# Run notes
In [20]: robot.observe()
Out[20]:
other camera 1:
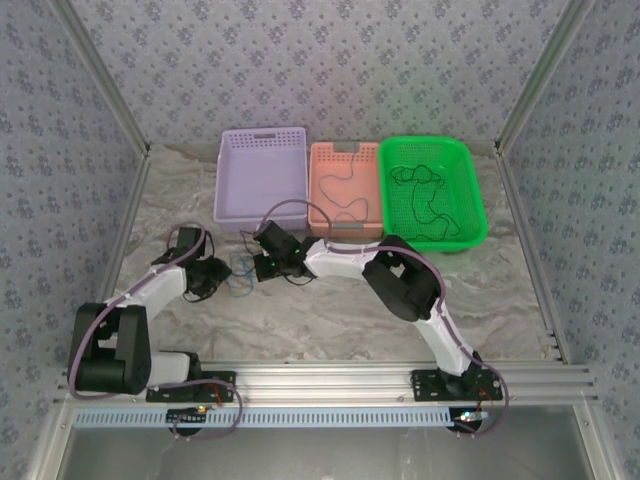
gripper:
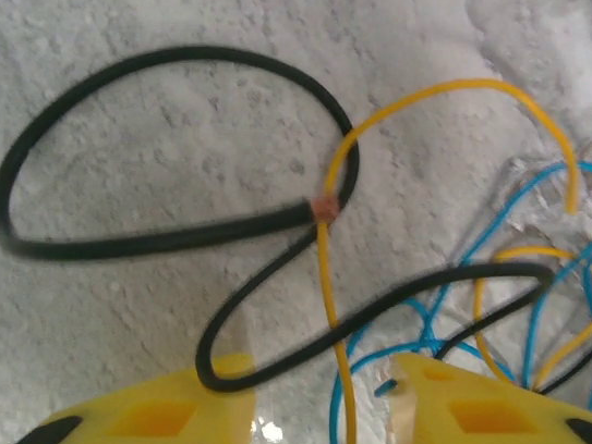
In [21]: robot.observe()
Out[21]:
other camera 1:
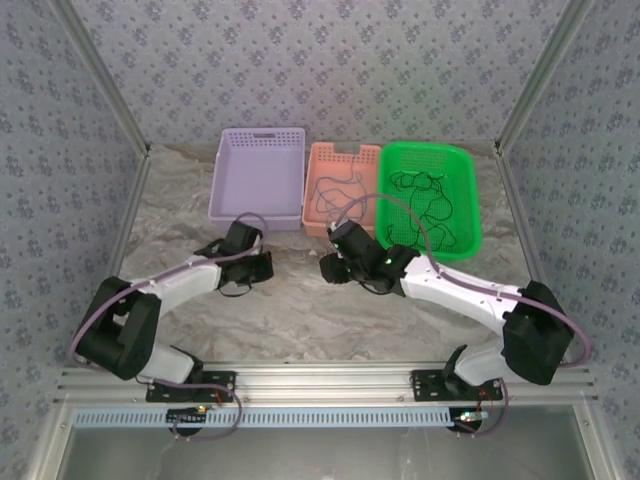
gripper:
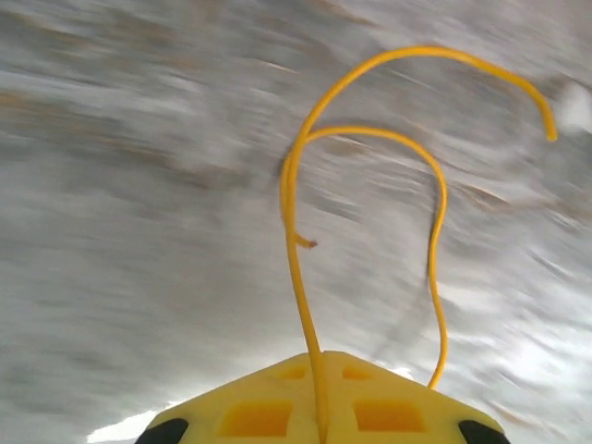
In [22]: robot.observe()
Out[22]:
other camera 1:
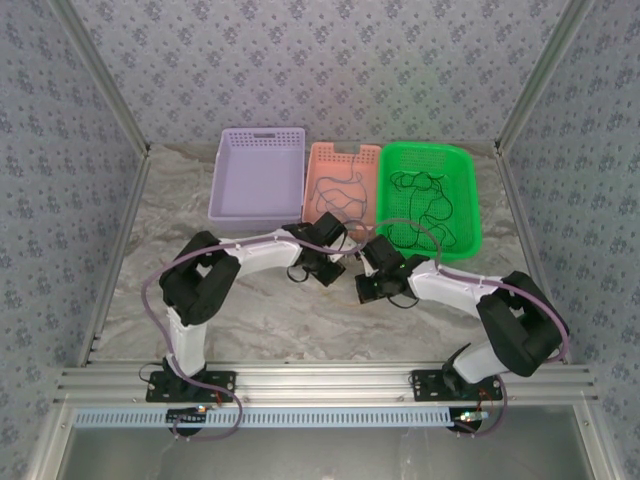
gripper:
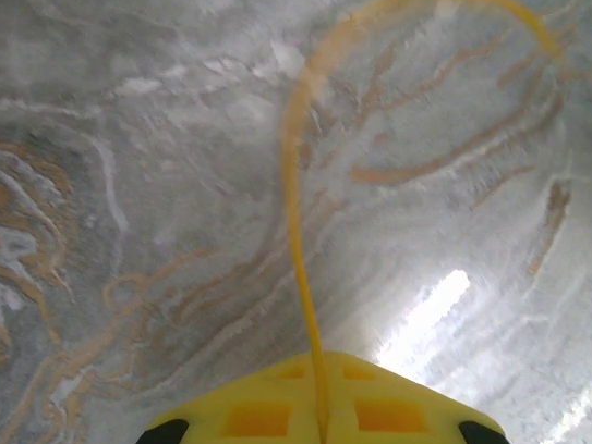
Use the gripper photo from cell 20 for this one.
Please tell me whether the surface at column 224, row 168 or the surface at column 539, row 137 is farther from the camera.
The surface at column 539, row 137
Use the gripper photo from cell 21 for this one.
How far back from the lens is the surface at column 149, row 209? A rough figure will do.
Approx. 11 cm
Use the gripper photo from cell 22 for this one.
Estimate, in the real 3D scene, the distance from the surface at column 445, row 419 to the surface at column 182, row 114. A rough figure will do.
Approx. 7 cm
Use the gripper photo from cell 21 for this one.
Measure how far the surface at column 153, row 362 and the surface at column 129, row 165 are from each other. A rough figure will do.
Approx. 5 cm
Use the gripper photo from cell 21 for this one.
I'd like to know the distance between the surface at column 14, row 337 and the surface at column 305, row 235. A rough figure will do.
Approx. 7 cm
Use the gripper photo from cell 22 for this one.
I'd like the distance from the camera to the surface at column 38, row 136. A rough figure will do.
Approx. 9 cm
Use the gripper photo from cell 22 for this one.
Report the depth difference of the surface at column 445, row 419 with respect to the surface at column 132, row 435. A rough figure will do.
Approx. -3 cm
